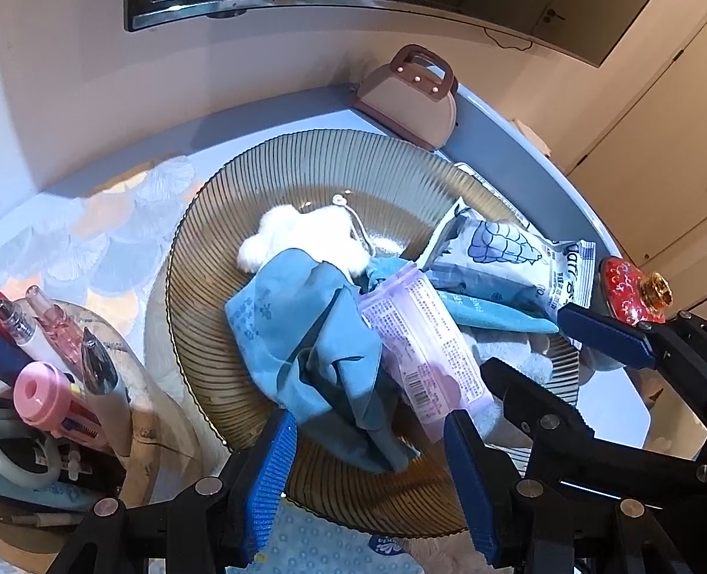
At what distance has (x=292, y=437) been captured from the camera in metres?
0.112

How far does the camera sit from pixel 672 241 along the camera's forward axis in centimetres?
161.3

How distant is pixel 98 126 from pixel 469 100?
0.376m

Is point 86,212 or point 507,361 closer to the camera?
point 507,361

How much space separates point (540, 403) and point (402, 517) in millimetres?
91

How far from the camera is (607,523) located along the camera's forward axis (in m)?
0.053

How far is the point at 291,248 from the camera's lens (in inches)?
8.16

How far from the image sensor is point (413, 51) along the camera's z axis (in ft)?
1.084

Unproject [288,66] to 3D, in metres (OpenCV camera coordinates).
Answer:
(-0.074, -0.251, 0.349)

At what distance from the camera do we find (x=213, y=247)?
0.201m

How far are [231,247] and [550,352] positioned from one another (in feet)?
0.756

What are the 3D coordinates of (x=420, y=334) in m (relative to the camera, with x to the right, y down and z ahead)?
(0.033, 0.023, 0.174)

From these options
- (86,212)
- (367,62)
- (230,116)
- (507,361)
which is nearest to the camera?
(507,361)

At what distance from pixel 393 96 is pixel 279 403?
0.343 m

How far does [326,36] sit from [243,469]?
1.388 ft

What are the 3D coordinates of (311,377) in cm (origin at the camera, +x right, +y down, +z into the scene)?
(-2.1, 4.5, 17.7)

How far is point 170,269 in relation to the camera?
0.152 metres

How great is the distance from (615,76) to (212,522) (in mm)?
2028

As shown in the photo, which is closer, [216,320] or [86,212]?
[216,320]

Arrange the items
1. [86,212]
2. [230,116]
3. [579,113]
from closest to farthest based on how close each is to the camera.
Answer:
[86,212] → [230,116] → [579,113]

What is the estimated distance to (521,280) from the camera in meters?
0.218

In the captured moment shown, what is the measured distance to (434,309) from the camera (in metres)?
0.178

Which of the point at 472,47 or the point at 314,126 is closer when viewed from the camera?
the point at 314,126
